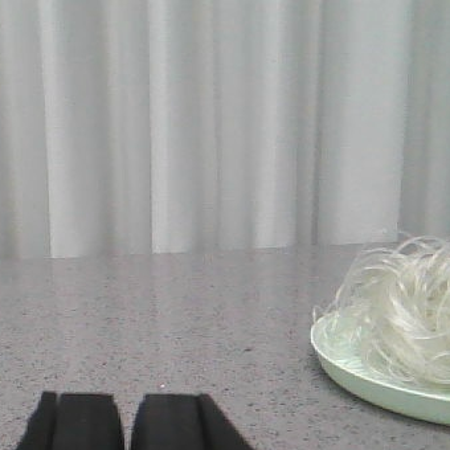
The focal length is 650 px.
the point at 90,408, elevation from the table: 12.8 cm
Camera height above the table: 17.7 cm
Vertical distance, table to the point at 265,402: 0.0 cm
